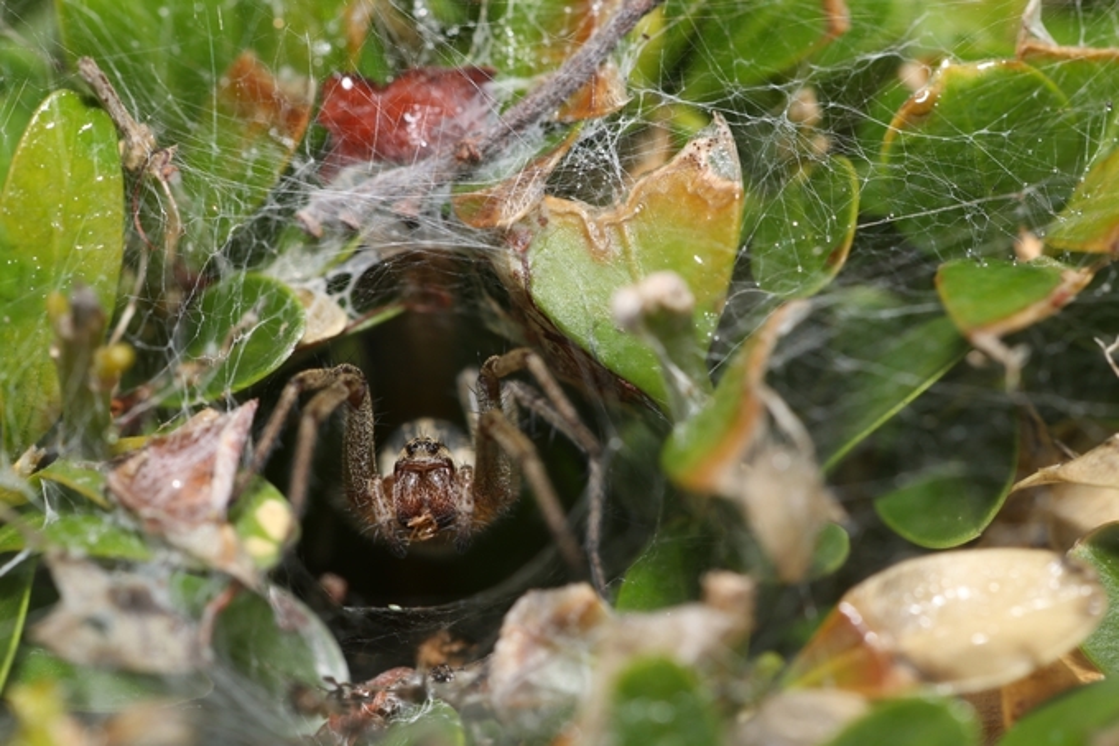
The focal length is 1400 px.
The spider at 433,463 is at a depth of 76 millimeters.
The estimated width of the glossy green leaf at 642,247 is 9 millimeters.
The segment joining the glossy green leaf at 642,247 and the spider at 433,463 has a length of 20 millimeters.
